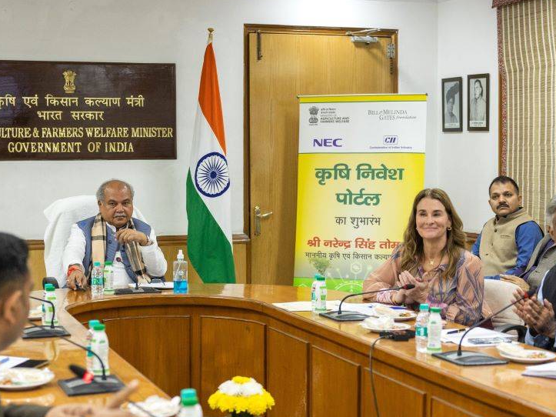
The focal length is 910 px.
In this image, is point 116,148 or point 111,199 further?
point 116,148

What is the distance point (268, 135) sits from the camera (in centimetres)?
769

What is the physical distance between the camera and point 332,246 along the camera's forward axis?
7.36 metres

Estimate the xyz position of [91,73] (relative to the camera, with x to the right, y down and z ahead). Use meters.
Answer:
(-1.46, -1.06, 7.26)

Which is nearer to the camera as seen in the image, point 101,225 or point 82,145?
point 101,225

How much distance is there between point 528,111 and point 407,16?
5.29 feet

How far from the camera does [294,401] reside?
438cm

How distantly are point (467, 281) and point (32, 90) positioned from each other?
13.7ft

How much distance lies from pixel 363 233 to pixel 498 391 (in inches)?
176

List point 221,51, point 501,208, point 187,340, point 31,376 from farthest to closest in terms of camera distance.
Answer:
1. point 221,51
2. point 501,208
3. point 187,340
4. point 31,376

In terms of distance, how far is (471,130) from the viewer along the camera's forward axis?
7594 millimetres

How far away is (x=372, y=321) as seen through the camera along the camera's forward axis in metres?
3.96

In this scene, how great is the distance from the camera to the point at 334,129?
290 inches

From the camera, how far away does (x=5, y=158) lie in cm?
711

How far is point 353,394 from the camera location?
3815mm

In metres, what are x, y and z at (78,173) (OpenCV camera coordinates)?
(-1.57, -0.27, 7.25)

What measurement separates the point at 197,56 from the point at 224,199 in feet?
4.00

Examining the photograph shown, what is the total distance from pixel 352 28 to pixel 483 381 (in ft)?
17.4

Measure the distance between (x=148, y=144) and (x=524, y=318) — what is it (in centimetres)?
435

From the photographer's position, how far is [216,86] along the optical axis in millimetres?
7222

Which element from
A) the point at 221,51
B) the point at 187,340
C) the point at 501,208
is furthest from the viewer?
the point at 221,51

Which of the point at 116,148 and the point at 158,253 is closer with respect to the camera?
the point at 158,253

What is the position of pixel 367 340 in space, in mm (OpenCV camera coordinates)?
(372, 547, 3729)
